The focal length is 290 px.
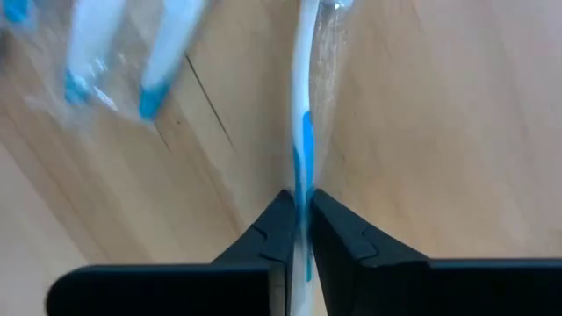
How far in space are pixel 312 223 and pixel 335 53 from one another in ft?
0.191

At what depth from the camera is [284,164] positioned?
0.109 metres

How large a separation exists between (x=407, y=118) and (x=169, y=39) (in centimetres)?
8.9

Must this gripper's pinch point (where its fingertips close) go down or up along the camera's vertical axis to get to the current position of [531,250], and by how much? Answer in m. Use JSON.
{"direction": "down", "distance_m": 0.019}

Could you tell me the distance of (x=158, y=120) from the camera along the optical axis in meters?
0.109

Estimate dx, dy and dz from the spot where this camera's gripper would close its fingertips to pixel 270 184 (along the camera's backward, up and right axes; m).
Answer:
(-0.003, 0.007, -0.014)

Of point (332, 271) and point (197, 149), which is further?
point (197, 149)

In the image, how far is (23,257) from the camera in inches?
5.04

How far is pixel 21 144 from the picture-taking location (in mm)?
116

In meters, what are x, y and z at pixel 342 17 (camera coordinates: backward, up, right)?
(-0.094, 0.046, 0.021)

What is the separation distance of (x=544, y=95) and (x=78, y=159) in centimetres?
17.7

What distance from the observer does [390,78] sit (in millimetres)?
101

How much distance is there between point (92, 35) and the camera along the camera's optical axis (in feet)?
0.324

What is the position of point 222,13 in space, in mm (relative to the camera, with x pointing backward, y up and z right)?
(-99, 49, -20)

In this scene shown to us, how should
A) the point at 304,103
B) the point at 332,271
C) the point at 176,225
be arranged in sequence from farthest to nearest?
the point at 176,225
the point at 304,103
the point at 332,271

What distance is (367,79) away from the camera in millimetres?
101

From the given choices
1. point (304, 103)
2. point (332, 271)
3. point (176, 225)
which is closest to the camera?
point (332, 271)

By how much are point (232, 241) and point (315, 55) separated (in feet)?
0.260

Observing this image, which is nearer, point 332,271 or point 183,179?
point 332,271

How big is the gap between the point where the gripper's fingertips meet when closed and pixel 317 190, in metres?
0.009

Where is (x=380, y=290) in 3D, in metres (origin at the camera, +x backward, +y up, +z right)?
(-0.051, -0.024, 0.018)

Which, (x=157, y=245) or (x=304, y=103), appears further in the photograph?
(x=157, y=245)

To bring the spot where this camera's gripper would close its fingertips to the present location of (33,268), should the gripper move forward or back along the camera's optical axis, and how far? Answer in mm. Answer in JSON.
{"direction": "forward", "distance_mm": 20}

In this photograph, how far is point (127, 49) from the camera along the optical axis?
103mm

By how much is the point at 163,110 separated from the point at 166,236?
0.053 metres

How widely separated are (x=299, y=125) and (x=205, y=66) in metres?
0.040

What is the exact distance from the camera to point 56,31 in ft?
0.341
